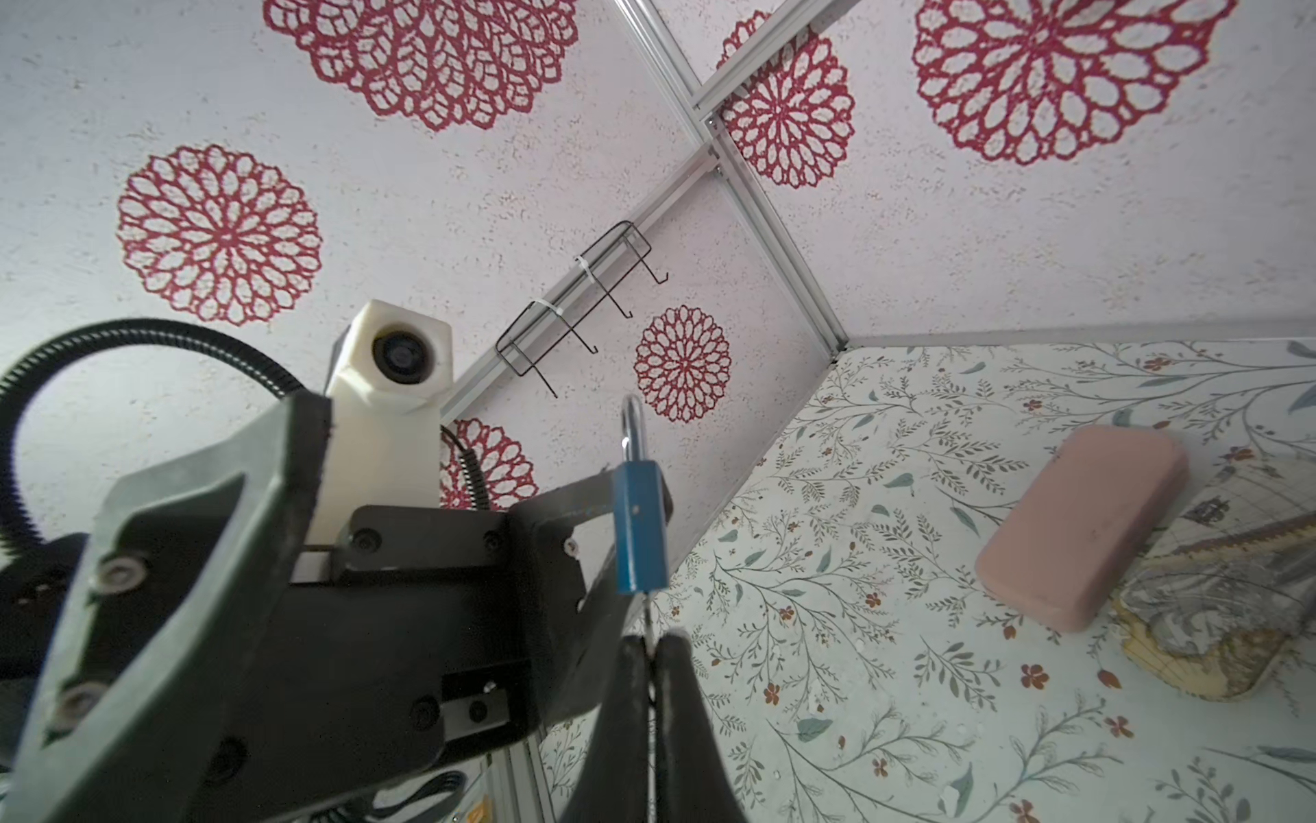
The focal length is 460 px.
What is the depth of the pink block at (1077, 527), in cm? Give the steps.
Real span ~ 16.6 cm
Edge pixels: (1019, 610), (1147, 430)
Apparent span = sqrt((1147 - 1019)**2 + (610 - 430)**2) = 221 px
Distance = focal length * real span / apparent span = 460 * 16.6 / 221 = 34.6 cm
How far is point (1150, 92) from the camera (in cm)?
36.2
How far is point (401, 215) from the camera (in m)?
0.550
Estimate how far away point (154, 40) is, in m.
0.450
